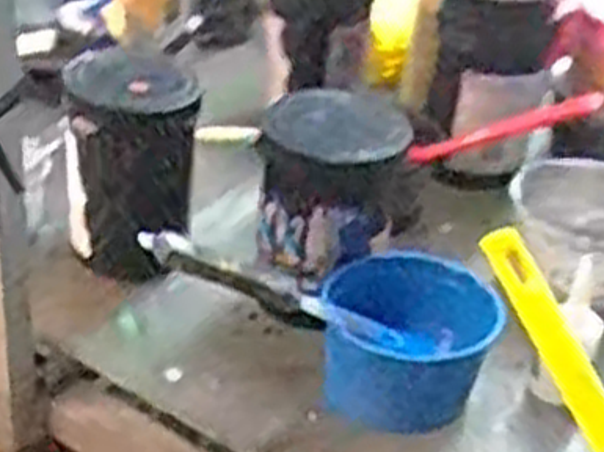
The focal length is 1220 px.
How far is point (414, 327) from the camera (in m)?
0.85
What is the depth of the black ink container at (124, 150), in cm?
101.2
